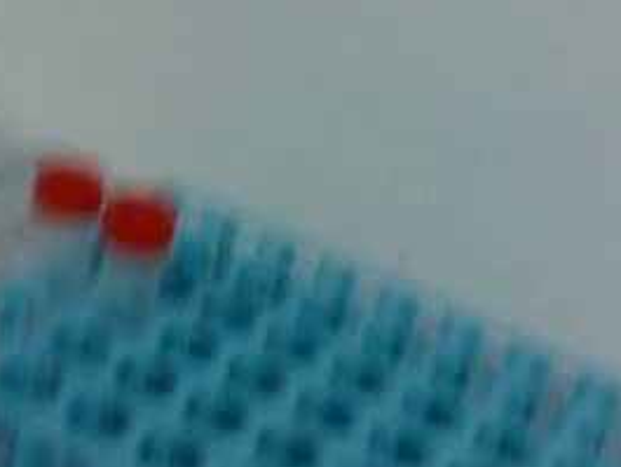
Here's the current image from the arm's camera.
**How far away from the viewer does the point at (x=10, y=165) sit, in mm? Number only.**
742

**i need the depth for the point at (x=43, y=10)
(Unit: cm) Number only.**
77.0

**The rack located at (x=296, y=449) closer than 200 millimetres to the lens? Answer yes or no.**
no

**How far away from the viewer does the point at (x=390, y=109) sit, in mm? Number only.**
668

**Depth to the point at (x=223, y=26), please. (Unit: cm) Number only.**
70.7

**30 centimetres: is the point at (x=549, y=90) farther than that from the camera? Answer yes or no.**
yes

